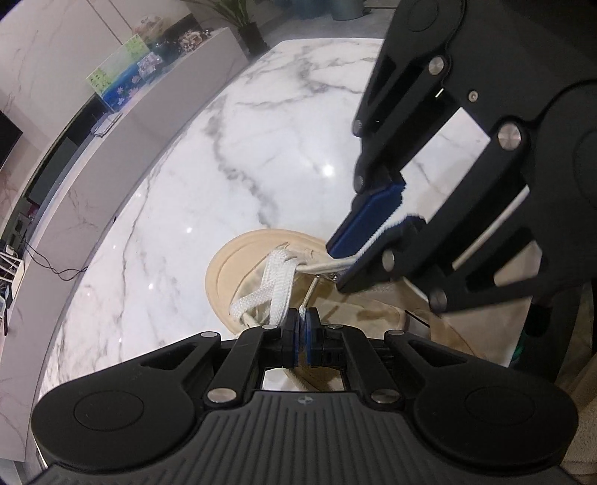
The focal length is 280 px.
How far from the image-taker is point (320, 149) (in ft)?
1.06

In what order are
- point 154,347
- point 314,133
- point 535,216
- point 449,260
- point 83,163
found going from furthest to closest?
point 83,163, point 314,133, point 154,347, point 449,260, point 535,216

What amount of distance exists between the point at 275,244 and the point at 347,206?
0.321 ft

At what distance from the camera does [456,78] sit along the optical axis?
6.7cm

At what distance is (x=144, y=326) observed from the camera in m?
0.30

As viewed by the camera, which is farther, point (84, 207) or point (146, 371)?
point (84, 207)

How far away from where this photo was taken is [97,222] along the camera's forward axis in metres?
1.13

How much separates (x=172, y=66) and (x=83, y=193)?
2.610ft

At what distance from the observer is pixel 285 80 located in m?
0.43

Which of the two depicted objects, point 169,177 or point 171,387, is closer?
point 171,387

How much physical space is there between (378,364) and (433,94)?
0.09 meters

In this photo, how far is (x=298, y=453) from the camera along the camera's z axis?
0.04m

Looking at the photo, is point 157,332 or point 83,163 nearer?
point 157,332

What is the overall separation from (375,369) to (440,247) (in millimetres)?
42

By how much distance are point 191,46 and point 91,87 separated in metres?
0.61

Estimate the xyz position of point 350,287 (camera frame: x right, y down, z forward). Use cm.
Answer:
(2.3, 2.0, 13.7)

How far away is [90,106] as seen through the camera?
1.06 m

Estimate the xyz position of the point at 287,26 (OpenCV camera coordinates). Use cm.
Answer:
(-12.2, -170.5, 163.3)

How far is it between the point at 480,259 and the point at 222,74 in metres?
1.71

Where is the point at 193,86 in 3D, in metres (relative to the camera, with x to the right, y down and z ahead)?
(-0.596, -0.882, 1.245)

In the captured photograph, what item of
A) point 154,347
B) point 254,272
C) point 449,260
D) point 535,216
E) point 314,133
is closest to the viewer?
point 535,216

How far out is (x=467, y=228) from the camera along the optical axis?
7.3 centimetres

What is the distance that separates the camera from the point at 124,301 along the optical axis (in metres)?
0.33
